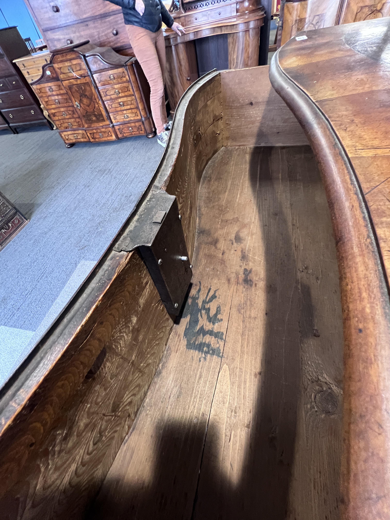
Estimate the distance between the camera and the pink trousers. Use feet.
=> Approximately 7.5ft
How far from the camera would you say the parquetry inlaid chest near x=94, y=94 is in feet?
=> Approximately 8.5ft
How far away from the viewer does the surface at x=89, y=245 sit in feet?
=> Approximately 6.4ft
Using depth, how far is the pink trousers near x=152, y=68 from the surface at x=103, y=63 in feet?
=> Approximately 1.3ft
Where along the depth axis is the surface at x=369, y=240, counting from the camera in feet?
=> Approximately 2.1ft
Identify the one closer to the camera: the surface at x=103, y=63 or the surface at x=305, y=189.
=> The surface at x=305, y=189
